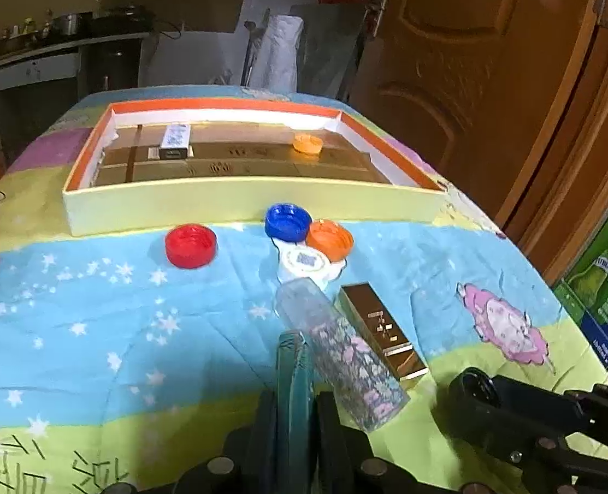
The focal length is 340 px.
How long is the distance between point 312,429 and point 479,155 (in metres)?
0.731

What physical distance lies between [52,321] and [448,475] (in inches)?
8.03

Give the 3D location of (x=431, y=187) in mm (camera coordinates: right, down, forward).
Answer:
(120, -60, 300)

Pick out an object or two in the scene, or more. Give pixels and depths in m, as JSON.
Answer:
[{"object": "flat teal box", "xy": [296, 424], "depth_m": 0.097}]

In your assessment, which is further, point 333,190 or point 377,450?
point 333,190

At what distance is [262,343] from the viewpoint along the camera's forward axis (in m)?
0.153

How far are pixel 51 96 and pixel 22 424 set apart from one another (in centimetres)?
194.5

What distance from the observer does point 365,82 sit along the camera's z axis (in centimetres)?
112.8

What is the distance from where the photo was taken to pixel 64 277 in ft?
0.505

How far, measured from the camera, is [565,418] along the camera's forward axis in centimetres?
10.3

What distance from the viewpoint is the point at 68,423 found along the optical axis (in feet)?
0.312

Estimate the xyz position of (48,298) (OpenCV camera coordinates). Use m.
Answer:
(-0.136, 0.020, 0.140)

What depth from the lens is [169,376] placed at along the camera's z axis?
128mm

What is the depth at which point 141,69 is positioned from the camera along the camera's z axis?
1.397 metres

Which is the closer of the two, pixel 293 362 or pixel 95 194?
pixel 293 362

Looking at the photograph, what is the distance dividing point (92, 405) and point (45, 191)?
20.3 centimetres

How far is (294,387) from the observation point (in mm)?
107
